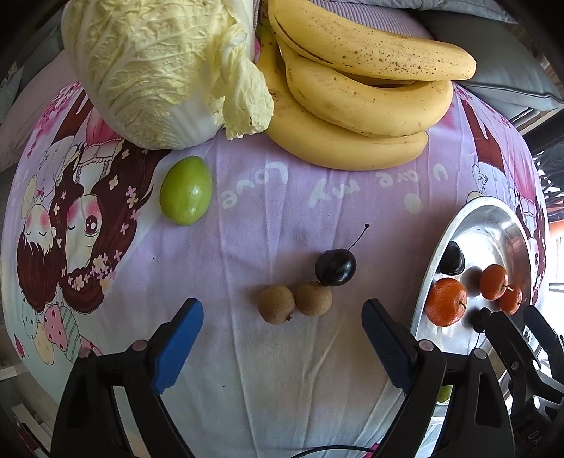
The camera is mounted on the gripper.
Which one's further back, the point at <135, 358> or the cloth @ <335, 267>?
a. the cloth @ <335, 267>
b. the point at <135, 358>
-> a.
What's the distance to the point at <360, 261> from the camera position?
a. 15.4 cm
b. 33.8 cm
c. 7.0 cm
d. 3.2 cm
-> a.
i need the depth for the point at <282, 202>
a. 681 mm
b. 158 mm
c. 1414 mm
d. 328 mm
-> b.
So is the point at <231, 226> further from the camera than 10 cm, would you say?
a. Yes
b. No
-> a.
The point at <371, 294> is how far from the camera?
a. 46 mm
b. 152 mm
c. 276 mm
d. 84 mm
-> b.
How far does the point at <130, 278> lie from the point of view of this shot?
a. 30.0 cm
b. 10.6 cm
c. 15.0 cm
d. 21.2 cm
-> c.
